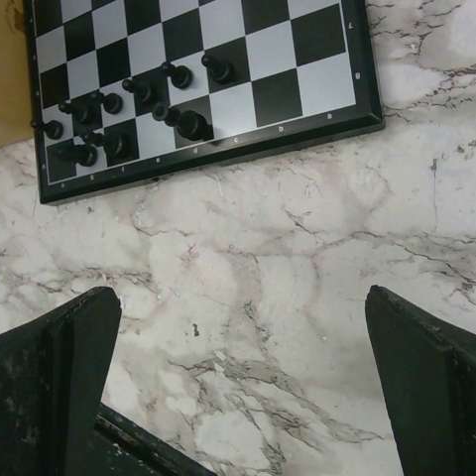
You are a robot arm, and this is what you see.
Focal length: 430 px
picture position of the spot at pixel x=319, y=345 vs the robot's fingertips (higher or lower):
lower
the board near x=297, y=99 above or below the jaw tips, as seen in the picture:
above
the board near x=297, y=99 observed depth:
0.269 m
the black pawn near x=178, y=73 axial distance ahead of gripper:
0.197 m
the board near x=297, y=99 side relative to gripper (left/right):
right
